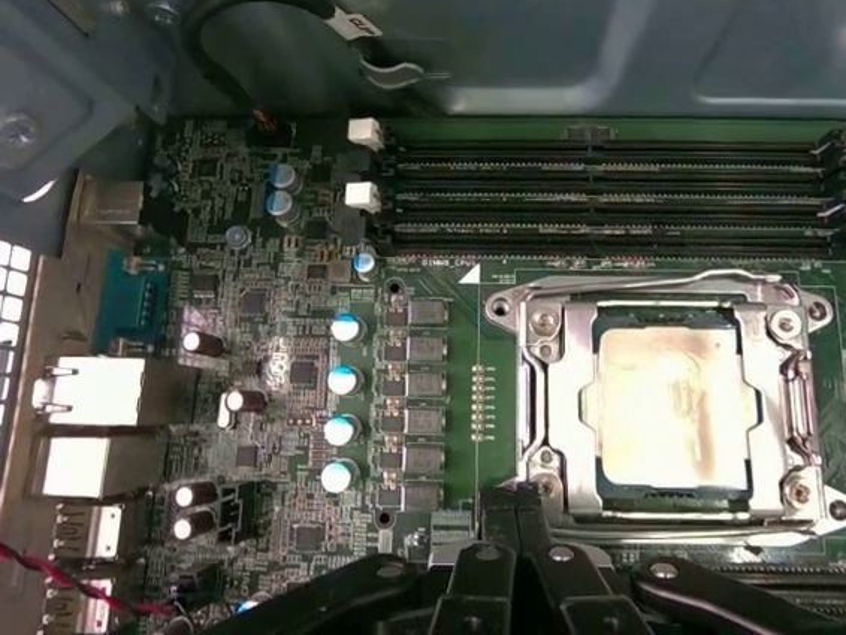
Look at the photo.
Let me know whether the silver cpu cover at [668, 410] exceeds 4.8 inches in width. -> No.
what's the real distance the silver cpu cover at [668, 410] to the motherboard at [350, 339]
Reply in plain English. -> Straight-line distance, the silver cpu cover at [668, 410] to the motherboard at [350, 339]: 3.6 inches.
